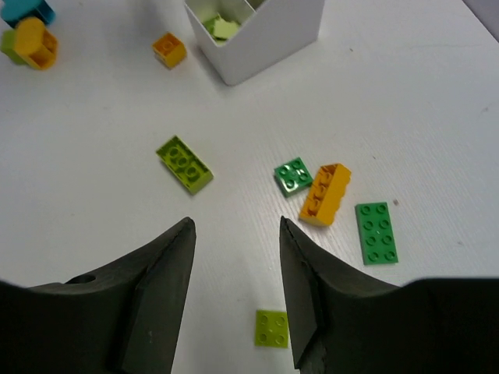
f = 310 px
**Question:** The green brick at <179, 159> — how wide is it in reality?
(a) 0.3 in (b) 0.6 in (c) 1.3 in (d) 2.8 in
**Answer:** c

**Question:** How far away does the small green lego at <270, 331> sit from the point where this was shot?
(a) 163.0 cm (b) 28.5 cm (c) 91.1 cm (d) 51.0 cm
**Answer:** b

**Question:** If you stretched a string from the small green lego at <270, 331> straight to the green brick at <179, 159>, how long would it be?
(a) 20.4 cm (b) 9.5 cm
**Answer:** a

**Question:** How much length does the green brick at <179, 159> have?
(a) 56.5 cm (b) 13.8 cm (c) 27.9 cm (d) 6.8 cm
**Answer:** d

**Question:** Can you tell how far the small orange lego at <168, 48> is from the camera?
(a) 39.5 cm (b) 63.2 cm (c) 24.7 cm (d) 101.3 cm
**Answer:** a

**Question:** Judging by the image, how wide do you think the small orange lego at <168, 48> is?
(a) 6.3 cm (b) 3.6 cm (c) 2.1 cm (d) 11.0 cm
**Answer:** b

